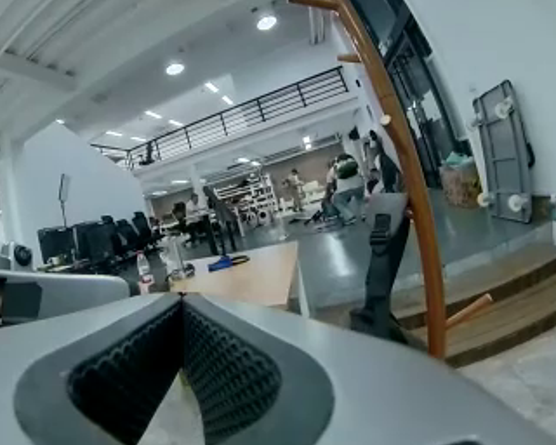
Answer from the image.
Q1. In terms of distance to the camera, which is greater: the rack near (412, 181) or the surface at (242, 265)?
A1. It's the surface at (242, 265).

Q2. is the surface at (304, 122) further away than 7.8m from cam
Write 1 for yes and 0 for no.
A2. 0

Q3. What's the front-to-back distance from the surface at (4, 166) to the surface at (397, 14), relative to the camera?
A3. Just about 1.07m.

